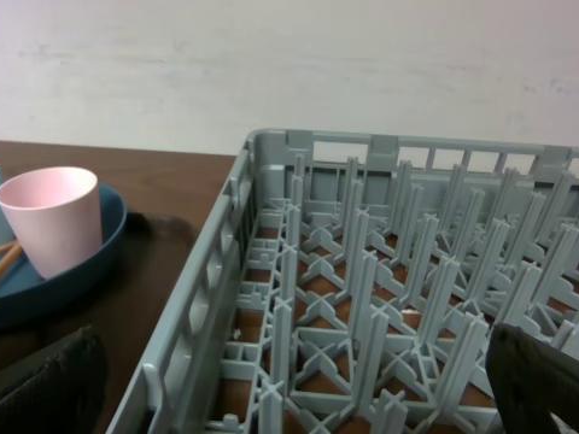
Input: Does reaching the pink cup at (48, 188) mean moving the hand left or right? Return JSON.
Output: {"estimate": "left"}
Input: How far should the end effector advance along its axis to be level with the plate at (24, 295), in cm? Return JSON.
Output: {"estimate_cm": 15.6}
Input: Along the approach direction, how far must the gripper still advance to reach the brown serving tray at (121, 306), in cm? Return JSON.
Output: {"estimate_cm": 19.4}
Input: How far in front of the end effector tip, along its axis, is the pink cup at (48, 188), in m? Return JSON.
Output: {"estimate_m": 0.245}
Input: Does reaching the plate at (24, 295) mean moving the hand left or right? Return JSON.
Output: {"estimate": "left"}
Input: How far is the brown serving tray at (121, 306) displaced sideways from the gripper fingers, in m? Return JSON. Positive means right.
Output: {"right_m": -0.142}
